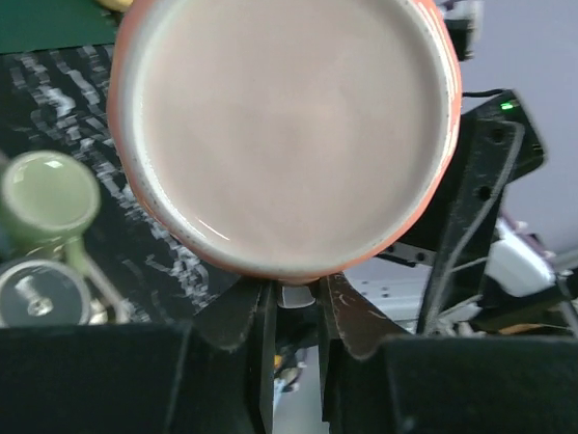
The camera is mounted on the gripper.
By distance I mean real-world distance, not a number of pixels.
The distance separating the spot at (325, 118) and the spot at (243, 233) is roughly 32 millimetres.
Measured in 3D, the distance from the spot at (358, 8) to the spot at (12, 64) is 556 millimetres.
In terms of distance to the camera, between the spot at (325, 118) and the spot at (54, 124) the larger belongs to the spot at (54, 124).
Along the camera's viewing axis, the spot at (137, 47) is 76 millimetres out.
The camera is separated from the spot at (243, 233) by 94 millimetres.
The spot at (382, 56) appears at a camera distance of 78 millimetres.
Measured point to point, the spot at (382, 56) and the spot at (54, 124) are 525 millimetres apart.
